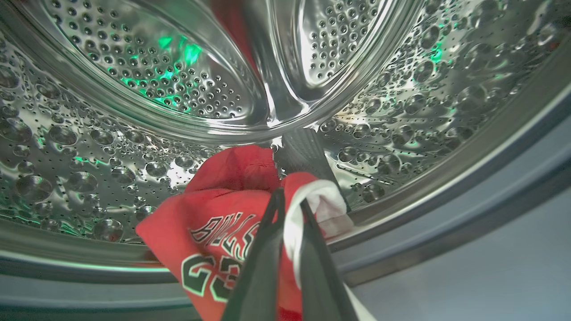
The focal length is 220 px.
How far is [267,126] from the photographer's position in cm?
33.3

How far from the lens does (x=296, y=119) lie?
324 mm
